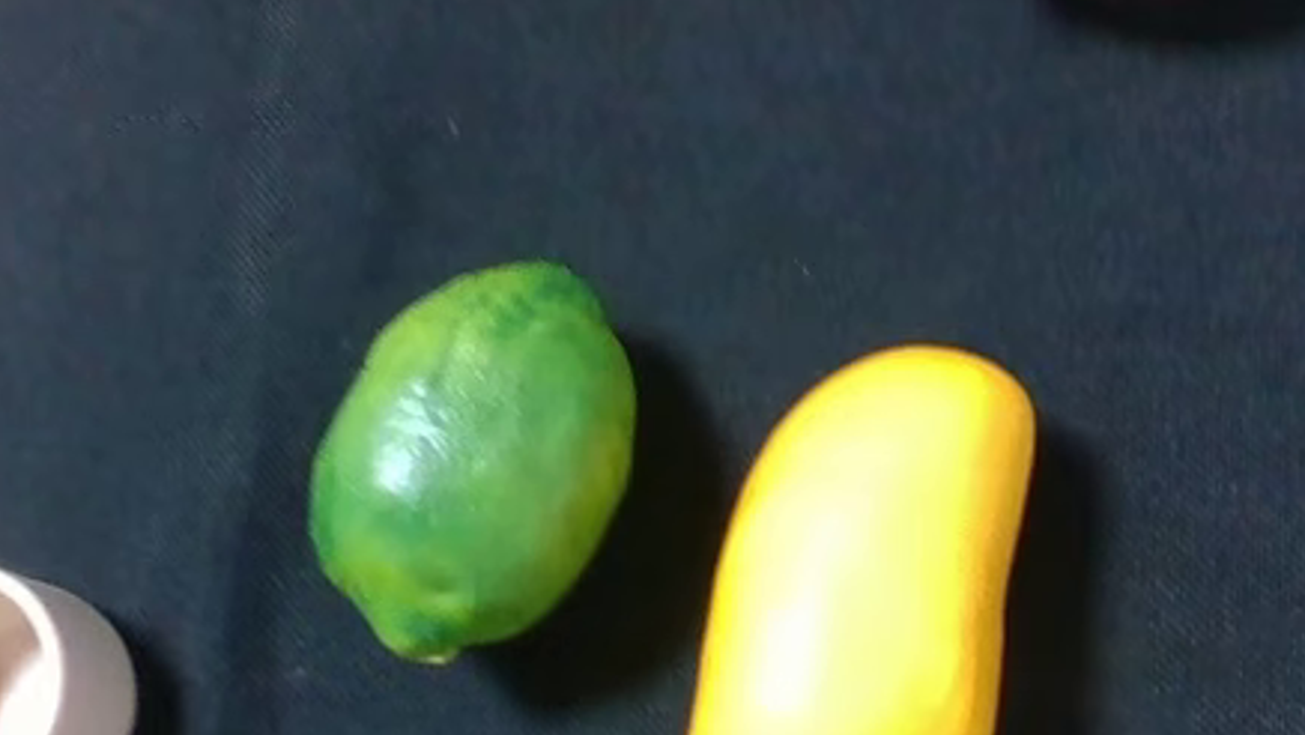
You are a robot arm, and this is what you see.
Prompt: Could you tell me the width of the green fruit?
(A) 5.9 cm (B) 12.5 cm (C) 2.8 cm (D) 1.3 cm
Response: A

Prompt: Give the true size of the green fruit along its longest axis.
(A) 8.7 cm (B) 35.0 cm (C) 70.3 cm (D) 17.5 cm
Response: A

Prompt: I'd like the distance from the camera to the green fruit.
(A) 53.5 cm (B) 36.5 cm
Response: B

